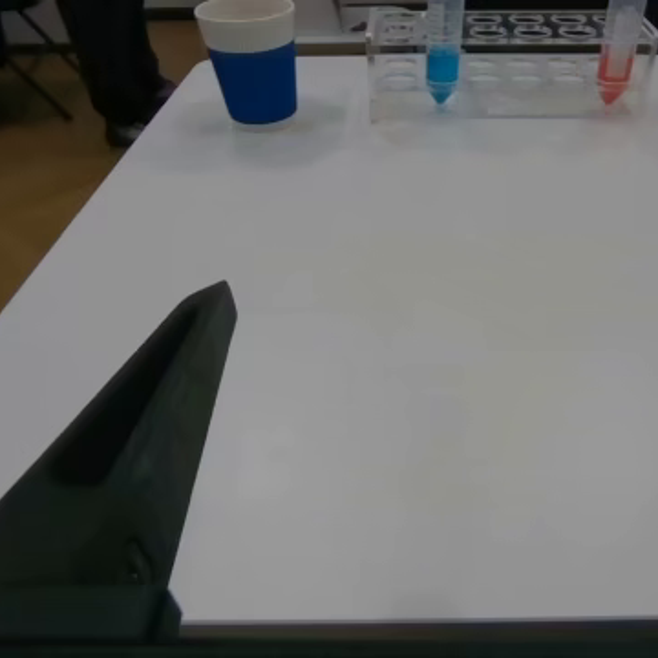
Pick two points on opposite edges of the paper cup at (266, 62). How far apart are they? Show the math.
Physical size ≈ 6.3 cm
Endpoints: (215, 64), (295, 61)
Size in the image = sqrt((295 - 215)^2 + (64 - 61)^2) = 80 px
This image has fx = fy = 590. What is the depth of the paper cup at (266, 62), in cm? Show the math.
Distance = focal length * physical size / size in the image = 590 * 6.3 / 80 = 46.5 cm
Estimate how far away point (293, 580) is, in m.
0.224
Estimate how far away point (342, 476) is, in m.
0.257
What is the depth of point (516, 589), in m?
0.221
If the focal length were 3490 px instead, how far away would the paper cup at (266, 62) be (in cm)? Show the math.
Distance = focal length * physical size / size in the image = 3490 * 6.3 / 80 = 274.8 cm
